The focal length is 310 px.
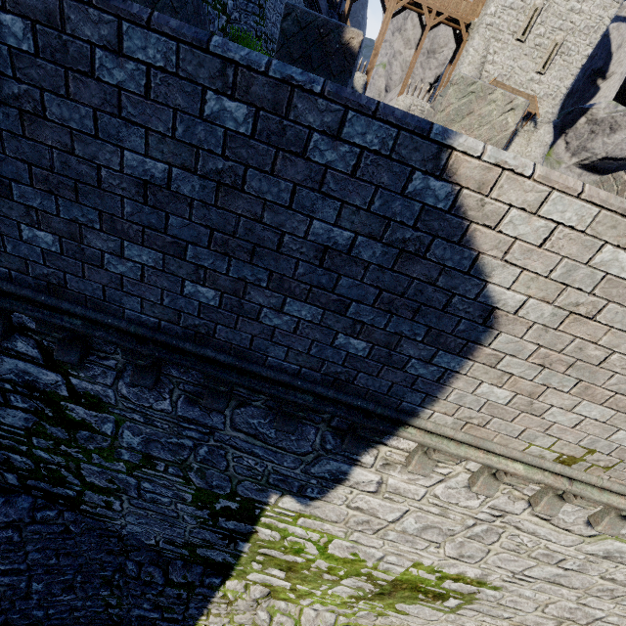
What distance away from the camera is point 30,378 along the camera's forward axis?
467cm

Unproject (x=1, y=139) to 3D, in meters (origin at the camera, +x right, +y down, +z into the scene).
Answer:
(-2.40, -1.34, 2.41)

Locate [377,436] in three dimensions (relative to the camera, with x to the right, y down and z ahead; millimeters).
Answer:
(792, 1530, 3871)

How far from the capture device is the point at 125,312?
3152mm

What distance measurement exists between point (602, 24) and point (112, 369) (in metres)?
43.0

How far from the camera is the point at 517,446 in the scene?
11.4 feet

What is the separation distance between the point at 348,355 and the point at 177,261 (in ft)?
5.95

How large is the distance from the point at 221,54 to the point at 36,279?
8.96 ft

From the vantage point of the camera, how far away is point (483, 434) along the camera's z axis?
344 centimetres

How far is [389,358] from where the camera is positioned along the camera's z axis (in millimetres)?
3051

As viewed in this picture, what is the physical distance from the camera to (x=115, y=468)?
5727 millimetres

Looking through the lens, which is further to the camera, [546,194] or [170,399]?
[170,399]

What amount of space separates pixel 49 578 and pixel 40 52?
35.8ft

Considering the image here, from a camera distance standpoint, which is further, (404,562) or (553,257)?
(404,562)

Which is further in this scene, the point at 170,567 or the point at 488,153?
the point at 170,567

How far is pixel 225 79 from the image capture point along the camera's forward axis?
2.04m

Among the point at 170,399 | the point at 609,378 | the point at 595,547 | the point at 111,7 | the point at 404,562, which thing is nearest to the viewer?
the point at 111,7

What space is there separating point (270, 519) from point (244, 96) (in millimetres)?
6722

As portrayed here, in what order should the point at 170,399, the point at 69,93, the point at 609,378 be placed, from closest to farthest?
1. the point at 69,93
2. the point at 609,378
3. the point at 170,399

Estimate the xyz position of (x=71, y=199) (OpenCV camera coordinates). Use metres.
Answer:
(-2.00, -0.94, 2.59)

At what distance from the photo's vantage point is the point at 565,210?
219 centimetres

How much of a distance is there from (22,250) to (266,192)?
2447 mm

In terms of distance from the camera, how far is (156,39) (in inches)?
77.7
